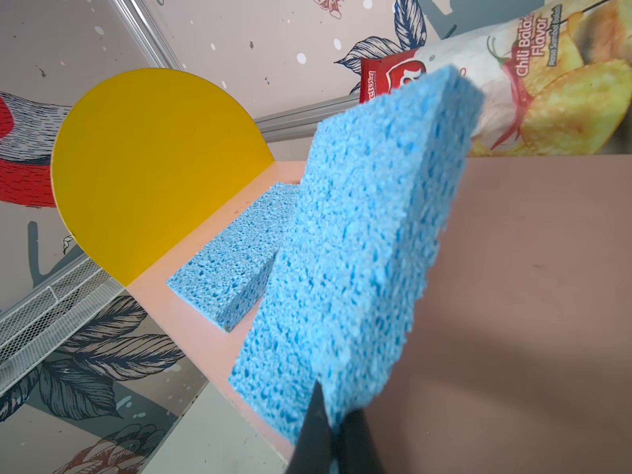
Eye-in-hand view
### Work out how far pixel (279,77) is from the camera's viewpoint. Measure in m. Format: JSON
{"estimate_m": 0.467}

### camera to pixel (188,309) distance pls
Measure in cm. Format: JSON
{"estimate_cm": 18.9}

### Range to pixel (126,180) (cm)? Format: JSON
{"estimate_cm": 24.0}

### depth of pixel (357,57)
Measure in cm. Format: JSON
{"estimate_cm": 37.4}

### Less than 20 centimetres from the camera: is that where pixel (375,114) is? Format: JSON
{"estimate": true}

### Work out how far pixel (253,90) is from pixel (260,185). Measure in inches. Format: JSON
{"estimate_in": 11.9}

